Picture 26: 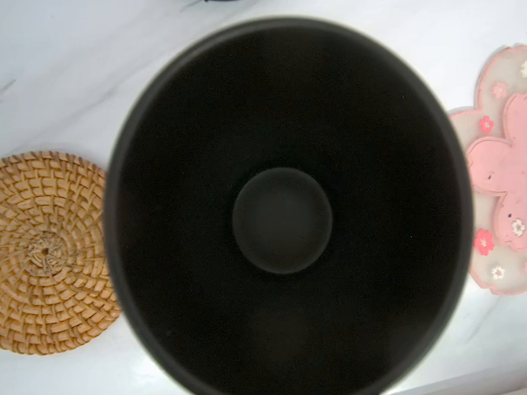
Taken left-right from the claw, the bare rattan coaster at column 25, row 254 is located 151 millimetres left.
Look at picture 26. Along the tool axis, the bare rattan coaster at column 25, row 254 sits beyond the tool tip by 72 millimetres.
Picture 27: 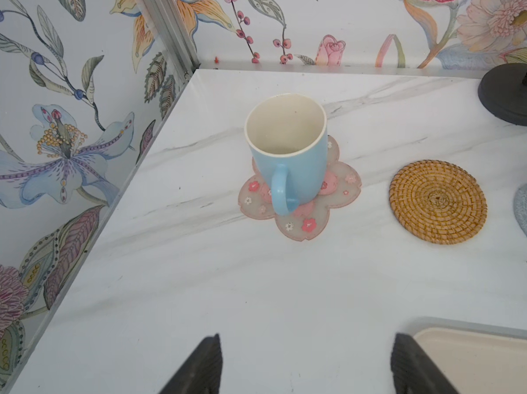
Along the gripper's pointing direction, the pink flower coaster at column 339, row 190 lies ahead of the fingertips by 268 millimetres.
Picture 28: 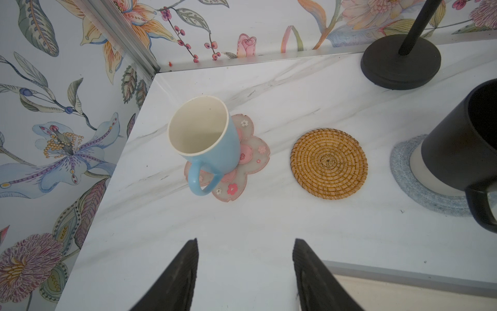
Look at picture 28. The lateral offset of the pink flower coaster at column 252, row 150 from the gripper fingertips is 15 millimetres right.
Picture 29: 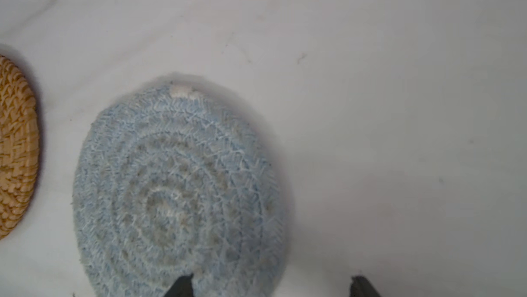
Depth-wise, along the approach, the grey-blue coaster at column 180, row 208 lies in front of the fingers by 32 millimetres.
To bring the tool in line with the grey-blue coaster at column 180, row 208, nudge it left.
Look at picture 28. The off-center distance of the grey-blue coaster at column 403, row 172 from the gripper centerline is 216 millimetres right.
